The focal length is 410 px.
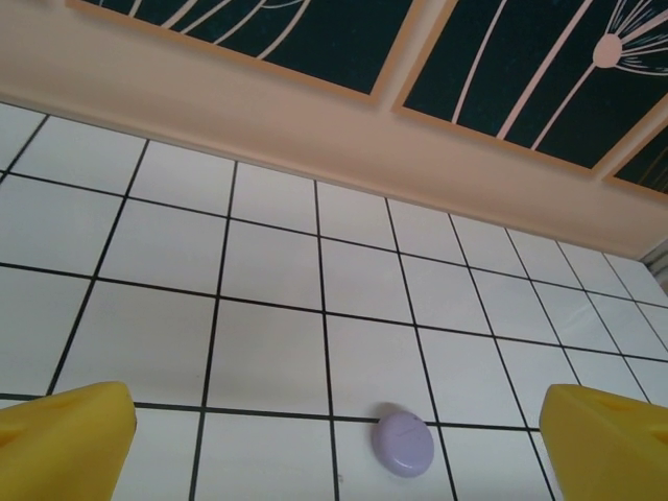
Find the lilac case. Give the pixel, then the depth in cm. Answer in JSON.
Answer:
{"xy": [403, 443], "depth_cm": 31.6}

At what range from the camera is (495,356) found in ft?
1.435

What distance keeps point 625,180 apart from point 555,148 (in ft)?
0.477

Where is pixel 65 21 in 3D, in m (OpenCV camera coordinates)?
(-0.264, -0.229, 0.405)

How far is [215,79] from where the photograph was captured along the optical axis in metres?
0.457

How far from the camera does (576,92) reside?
498 millimetres

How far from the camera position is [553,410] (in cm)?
8.9

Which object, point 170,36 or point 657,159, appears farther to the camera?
point 657,159

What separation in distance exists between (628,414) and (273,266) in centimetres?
35.4

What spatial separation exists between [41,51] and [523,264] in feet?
2.058

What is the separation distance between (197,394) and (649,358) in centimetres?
56.2

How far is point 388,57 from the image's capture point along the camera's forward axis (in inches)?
17.82

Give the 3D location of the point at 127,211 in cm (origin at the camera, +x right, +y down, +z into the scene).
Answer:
(-19.4, -3.9, 39.1)

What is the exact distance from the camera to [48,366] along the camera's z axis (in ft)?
0.921

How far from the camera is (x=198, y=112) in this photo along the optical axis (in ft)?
1.588

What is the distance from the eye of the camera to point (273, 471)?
28.8 centimetres

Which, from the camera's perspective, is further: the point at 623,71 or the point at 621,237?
the point at 621,237

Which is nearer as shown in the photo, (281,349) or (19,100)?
(281,349)
